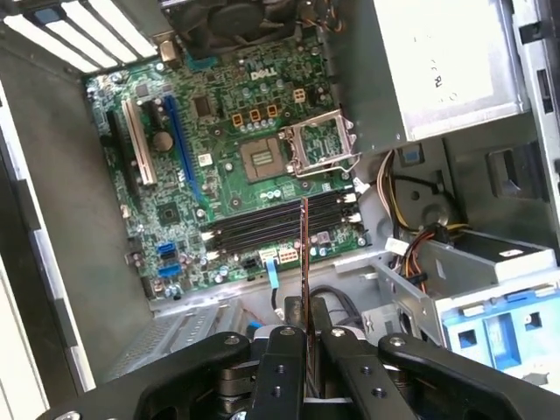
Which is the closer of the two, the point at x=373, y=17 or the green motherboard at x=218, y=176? point at x=373, y=17
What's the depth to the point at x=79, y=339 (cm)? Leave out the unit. 21.8
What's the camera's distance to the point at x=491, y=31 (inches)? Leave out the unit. 8.5
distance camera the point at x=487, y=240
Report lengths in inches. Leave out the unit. 11.1
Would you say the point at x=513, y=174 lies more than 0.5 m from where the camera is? No
